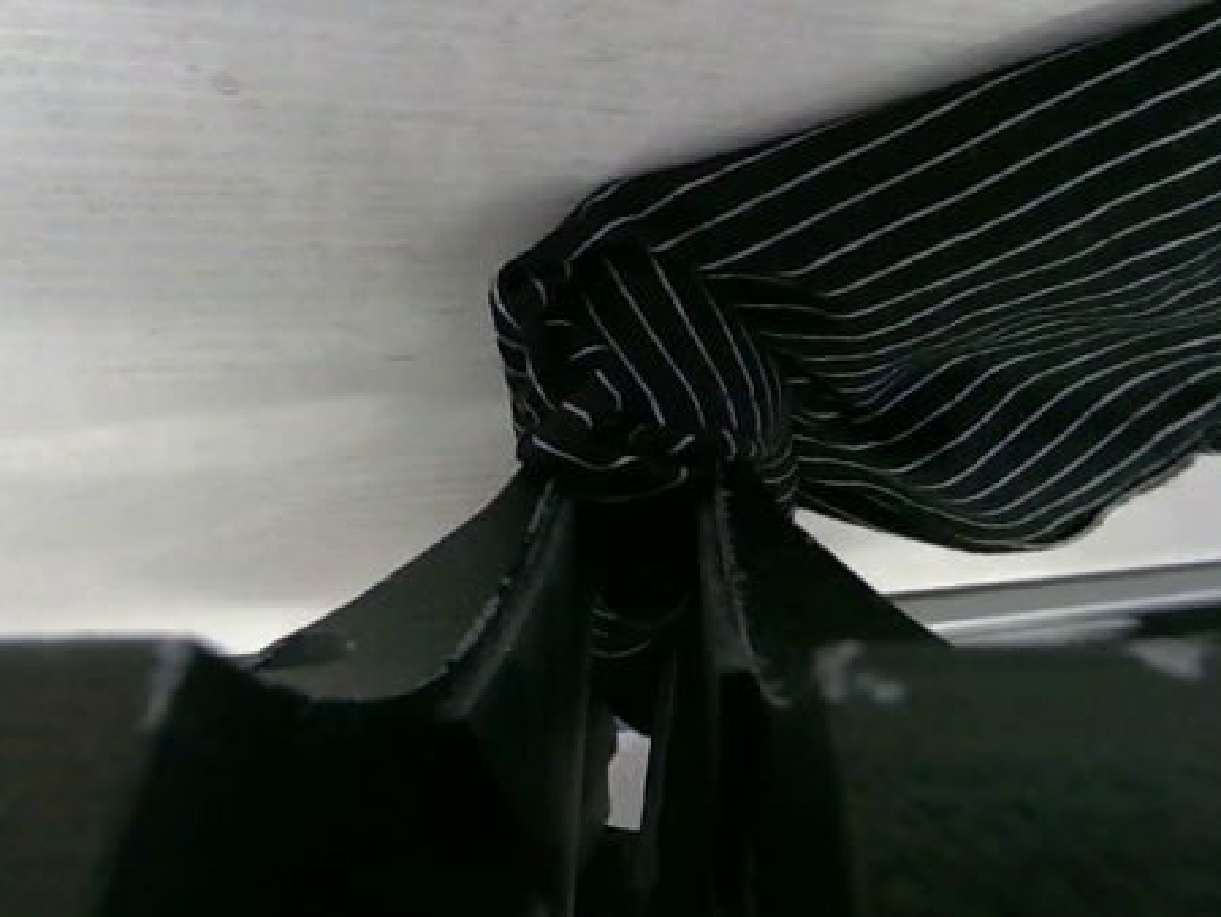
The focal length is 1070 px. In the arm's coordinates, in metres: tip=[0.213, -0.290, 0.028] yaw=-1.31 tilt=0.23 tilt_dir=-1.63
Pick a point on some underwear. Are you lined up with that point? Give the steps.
Underwear: at (1048, 332)
Where the gripper would land: (653, 438)
Error right in the image ≈ 0.060 m
Error up in the image ≈ 0.003 m
Image right, in the arm's axes = (cos(yaw), sin(yaw)) = (cos(-1.31), sin(-1.31)) = (0.258, -0.966)
Image up, in the arm's axes = (-sin(yaw), cos(yaw)) = (0.966, 0.258)
Move = error right × image right + error up × image up = 0.060 × (0.258, -0.966) + 0.003 × (0.966, 0.258) = (0.018, -0.057) m
Goal = tip + move = (0.213, -0.290) + (0.018, -0.057) = (0.231, -0.347) m
Length of the move = √(0.018² + (-0.057)²) = 0.060 m
Lined up (within 0.02 m)? 0.060 ≥ 0.02, so no
